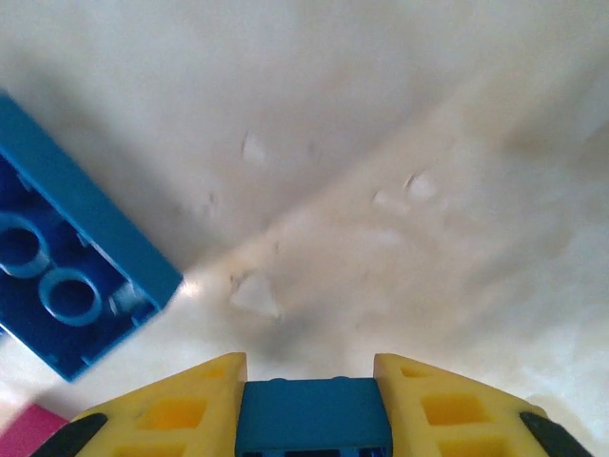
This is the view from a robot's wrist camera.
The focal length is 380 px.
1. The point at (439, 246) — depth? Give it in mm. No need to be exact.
Roughly 110 mm
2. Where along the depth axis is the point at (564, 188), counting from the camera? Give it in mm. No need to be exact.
Roughly 107 mm
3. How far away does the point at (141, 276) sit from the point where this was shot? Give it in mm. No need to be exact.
Roughly 86 mm
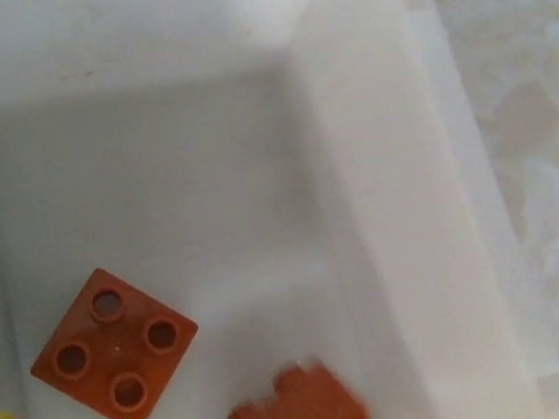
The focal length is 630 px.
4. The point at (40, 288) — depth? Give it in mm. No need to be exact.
Roughly 177 mm
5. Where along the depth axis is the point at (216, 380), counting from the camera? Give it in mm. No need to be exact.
Roughly 184 mm
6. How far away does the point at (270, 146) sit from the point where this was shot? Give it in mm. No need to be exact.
Roughly 205 mm
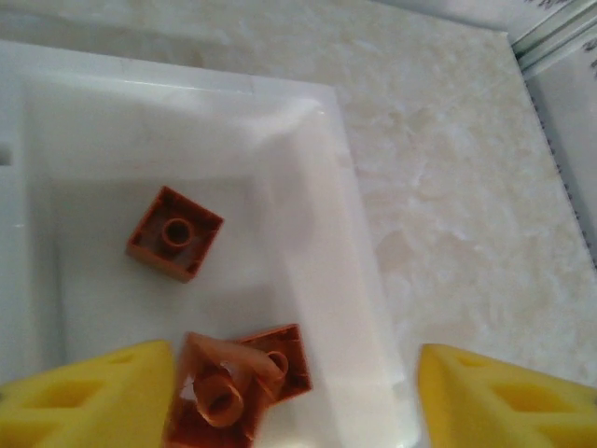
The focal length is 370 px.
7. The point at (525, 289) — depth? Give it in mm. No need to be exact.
Roughly 304 mm
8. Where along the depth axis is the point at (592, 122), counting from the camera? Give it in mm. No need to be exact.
Roughly 412 mm
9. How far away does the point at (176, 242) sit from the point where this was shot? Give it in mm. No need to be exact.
Roughly 166 mm
